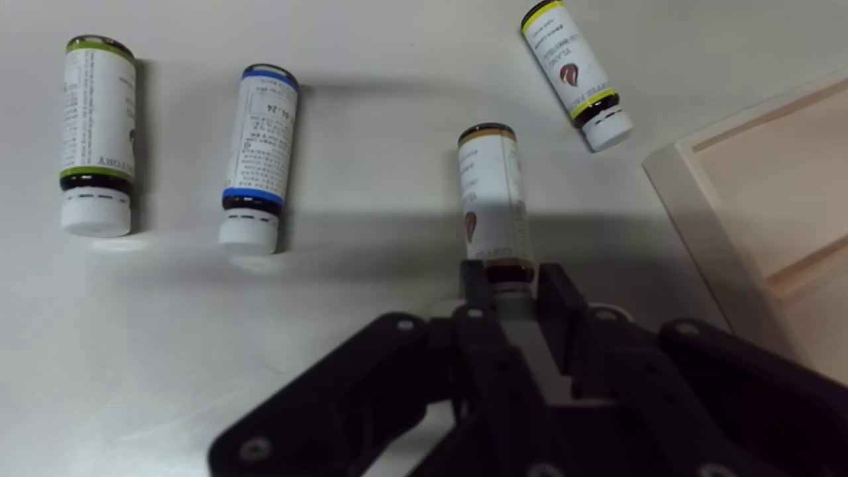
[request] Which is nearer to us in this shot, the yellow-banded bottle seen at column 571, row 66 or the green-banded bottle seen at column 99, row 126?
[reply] The green-banded bottle is the nearer one.
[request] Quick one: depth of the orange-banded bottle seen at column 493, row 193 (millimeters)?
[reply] 186 mm.
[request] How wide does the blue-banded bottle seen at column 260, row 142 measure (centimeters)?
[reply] Probably around 2.3 cm.
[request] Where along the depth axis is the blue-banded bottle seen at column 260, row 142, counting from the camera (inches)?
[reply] That's 7.5 in.
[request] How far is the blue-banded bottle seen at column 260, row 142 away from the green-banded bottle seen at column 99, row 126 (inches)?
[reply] Around 2.3 in.
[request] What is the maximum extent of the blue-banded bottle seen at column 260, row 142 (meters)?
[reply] Roughly 0.079 m.
